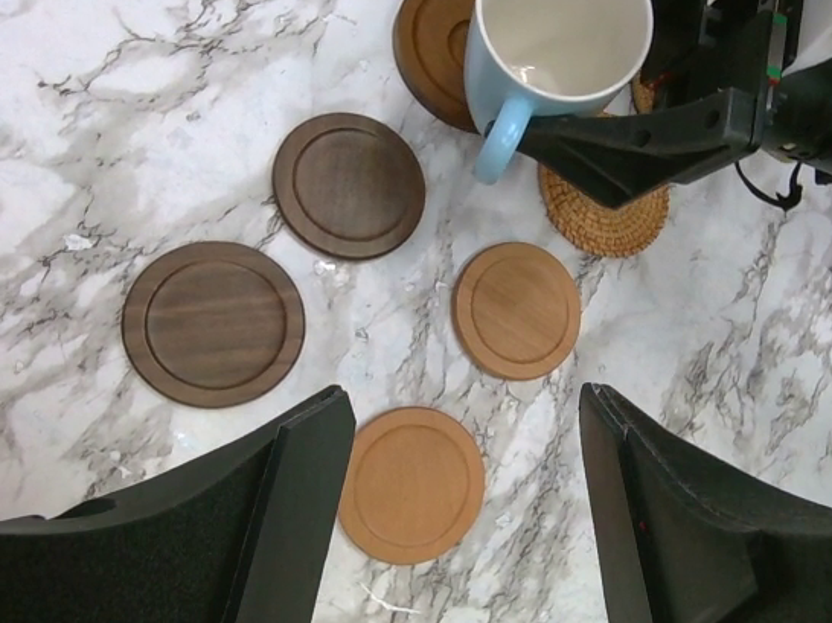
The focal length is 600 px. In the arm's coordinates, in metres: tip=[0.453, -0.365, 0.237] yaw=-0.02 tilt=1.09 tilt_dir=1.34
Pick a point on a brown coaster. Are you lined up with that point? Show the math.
Brown coaster: pixel (432, 26)
Spot straight below the gripper: (339, 416)
Error right in the picture: about 0.044 m
Error up in the picture: about 0.247 m
Picture right, in the arm's axes = (cos(yaw), sin(yaw)) = (cos(-0.02), sin(-0.02)) = (1.000, -0.020)
Picture up, in the arm's axes = (-sin(yaw), cos(yaw)) = (0.020, 1.000)
Move = error right * picture right + error up * picture up = 0.044 * (1.000, -0.020) + 0.247 * (0.020, 1.000) = (0.049, 0.246) m
New position = tip + move = (0.453, -0.365) + (0.049, 0.246) = (0.502, -0.119) m
Distance to move = sqrt(0.049^2 + 0.246^2) = 0.251 m
Lined up (within 0.02 m)? 0.251 >= 0.02, so no
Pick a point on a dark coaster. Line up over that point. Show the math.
Dark coaster: pixel (348, 185)
Spot straight below the gripper: (339, 416)
Error right in the picture: about -0.003 m
Error up in the picture: about 0.135 m
Picture right, in the arm's axes = (cos(yaw), sin(yaw)) = (cos(-0.02), sin(-0.02)) = (1.000, -0.020)
Picture up, in the arm's axes = (-sin(yaw), cos(yaw)) = (0.020, 1.000)
Move = error right * picture right + error up * picture up = -0.003 * (1.000, -0.020) + 0.135 * (0.020, 1.000) = (0.000, 0.135) m
New position = tip + move = (0.453, -0.365) + (0.000, 0.135) = (0.453, -0.230) m
Distance to move = sqrt(0.000^2 + 0.135^2) = 0.135 m
Lined up already (within 0.02 m)? 0.135 >= 0.02, so no
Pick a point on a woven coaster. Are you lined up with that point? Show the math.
Woven coaster: pixel (610, 223)
Spot straight below the gripper: (339, 416)
Error right in the picture: about 0.180 m
Error up in the picture: about 0.137 m
Picture right, in the arm's axes = (cos(yaw), sin(yaw)) = (cos(-0.02), sin(-0.02)) = (1.000, -0.020)
Picture up, in the arm's axes = (-sin(yaw), cos(yaw)) = (0.020, 1.000)
Move = error right * picture right + error up * picture up = 0.180 * (1.000, -0.020) + 0.137 * (0.020, 1.000) = (0.183, 0.133) m
New position = tip + move = (0.453, -0.365) + (0.183, 0.133) = (0.636, -0.232) m
Distance to move = sqrt(0.183^2 + 0.133^2) = 0.226 m
Lined up (within 0.02 m)? 0.226 >= 0.02, so no
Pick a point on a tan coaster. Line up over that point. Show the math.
Tan coaster: pixel (518, 309)
Spot straight below the gripper: (339, 416)
Error right in the picture: about 0.110 m
Error up in the picture: about 0.068 m
Picture right, in the arm's axes = (cos(yaw), sin(yaw)) = (cos(-0.02), sin(-0.02)) = (1.000, -0.020)
Picture up, in the arm's axes = (-sin(yaw), cos(yaw)) = (0.020, 1.000)
Move = error right * picture right + error up * picture up = 0.110 * (1.000, -0.020) + 0.068 * (0.020, 1.000) = (0.111, 0.066) m
New position = tip + move = (0.453, -0.365) + (0.111, 0.066) = (0.564, -0.299) m
Distance to move = sqrt(0.111^2 + 0.066^2) = 0.129 m
Lined up already (within 0.02 m)? 0.129 >= 0.02, so no
